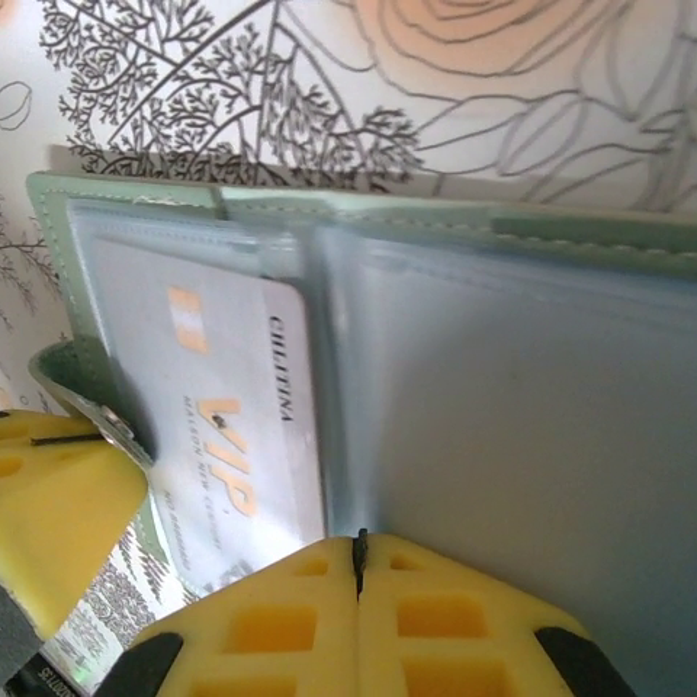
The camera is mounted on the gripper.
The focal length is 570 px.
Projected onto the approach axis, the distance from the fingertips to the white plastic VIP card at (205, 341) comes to 2 cm.
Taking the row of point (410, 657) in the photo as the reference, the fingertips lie above it.
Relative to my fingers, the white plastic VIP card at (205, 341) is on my left.
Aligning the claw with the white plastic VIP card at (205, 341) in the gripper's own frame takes 3 cm to the left and 3 cm up.
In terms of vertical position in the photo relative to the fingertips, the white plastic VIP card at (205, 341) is further up.
